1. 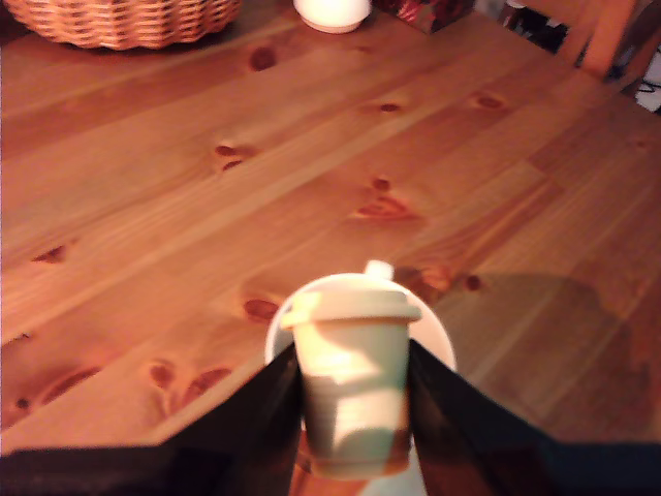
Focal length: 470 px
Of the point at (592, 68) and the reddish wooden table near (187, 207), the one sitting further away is the point at (592, 68).
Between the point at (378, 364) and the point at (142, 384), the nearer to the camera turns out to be the point at (378, 364).
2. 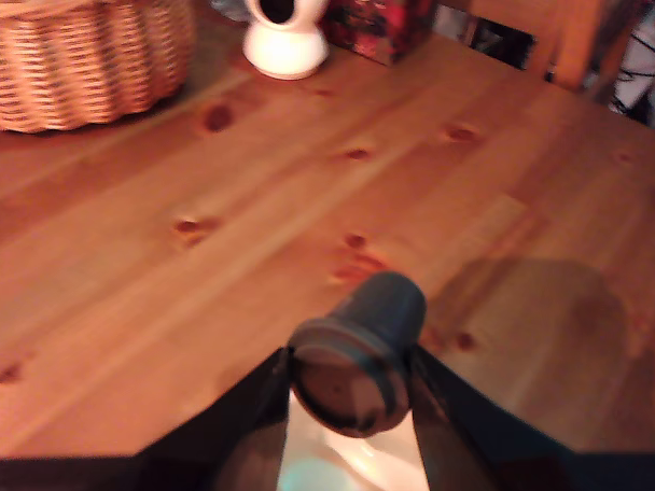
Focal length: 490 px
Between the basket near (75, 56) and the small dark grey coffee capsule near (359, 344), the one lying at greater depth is the basket.
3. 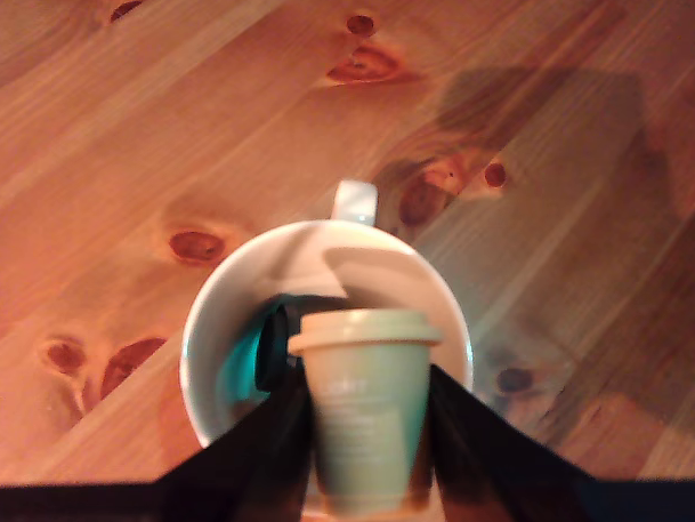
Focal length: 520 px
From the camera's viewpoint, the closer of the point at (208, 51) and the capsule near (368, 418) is the capsule near (368, 418).
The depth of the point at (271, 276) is 6.7 inches.
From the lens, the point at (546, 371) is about 9.1 inches away.
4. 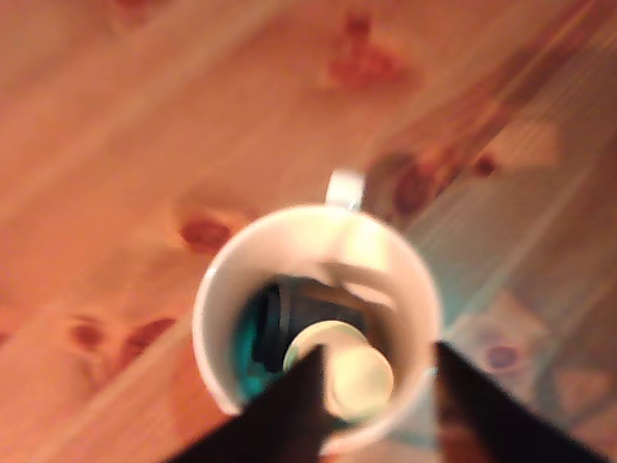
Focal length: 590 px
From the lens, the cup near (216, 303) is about 7.9 inches away.
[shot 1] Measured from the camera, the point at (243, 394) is 3.9 inches away.
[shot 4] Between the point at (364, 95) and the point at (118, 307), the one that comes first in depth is the point at (118, 307).
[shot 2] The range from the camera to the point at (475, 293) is 13.6 inches.
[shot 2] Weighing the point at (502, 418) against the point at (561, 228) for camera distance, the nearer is the point at (502, 418).
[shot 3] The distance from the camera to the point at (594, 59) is 11.5 inches.
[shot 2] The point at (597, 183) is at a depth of 17.1 inches.
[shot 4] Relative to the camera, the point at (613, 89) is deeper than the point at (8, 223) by 1.7 inches.
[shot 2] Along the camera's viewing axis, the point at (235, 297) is 12.9 inches out.
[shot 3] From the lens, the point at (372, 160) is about 10.0 inches away.
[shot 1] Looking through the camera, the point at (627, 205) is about 15.9 inches away.
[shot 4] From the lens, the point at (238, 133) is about 11.9 inches away.
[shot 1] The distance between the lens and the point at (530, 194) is 15.5 inches.
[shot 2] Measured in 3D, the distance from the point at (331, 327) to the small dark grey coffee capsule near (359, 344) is 0.3 inches.
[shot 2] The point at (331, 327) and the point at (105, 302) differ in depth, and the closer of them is the point at (331, 327).
